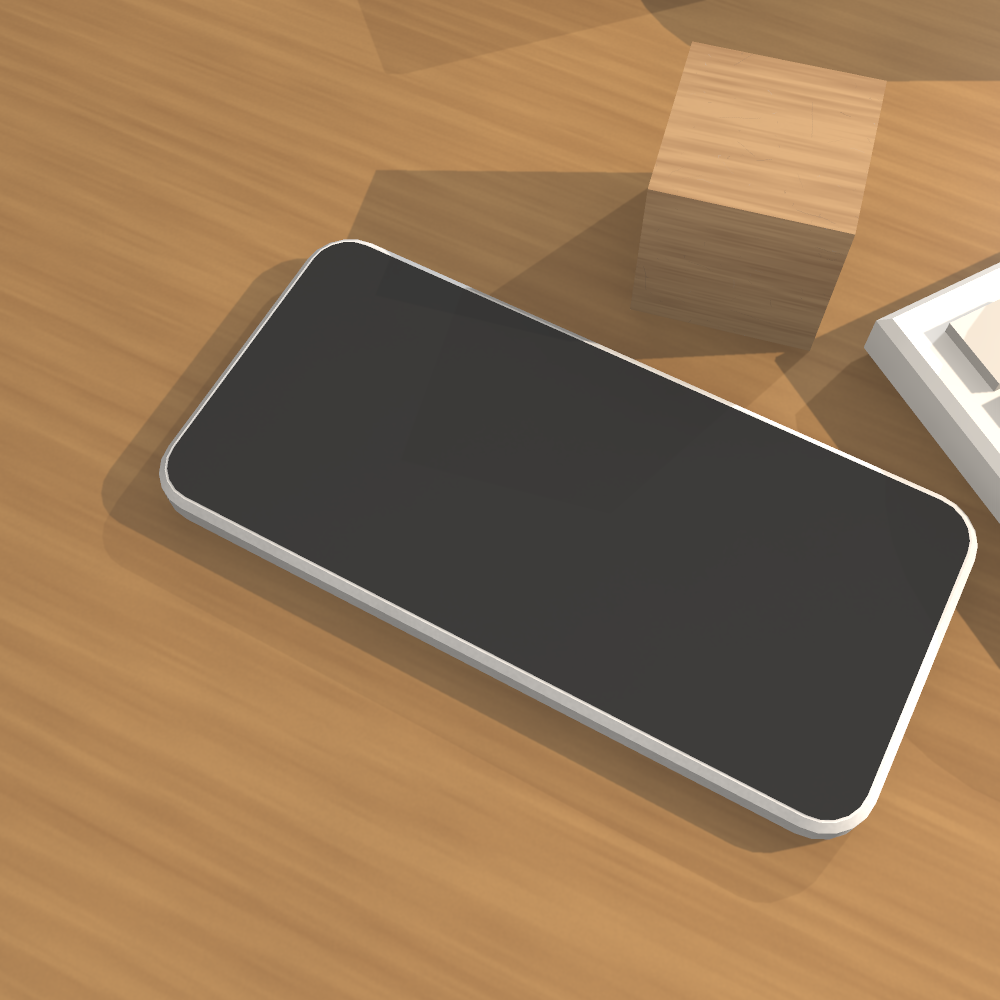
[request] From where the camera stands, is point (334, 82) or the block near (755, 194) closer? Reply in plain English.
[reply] Out of point (334, 82) and the block near (755, 194), closest to the camera is the block near (755, 194).
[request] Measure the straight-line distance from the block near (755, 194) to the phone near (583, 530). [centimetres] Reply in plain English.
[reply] In the real scene, the block near (755, 194) and the phone near (583, 530) are separated by 7.1 cm, point to point.
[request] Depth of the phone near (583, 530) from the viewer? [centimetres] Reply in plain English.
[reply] From the look of it, the phone near (583, 530) is 24.0 cm from the camera.
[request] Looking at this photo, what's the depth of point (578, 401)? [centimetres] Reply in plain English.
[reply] In camera coordinates, point (578, 401) has a depth of 25.2 cm.
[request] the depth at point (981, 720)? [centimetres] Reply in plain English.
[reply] The camera is separated from point (981, 720) by 23.1 cm.
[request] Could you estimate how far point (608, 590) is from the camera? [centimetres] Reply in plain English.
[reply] The camera's distance to point (608, 590) comes out to 23.4 cm.
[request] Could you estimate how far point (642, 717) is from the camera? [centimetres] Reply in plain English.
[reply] From the viewpoint of this photo, point (642, 717) is 22.3 cm away.
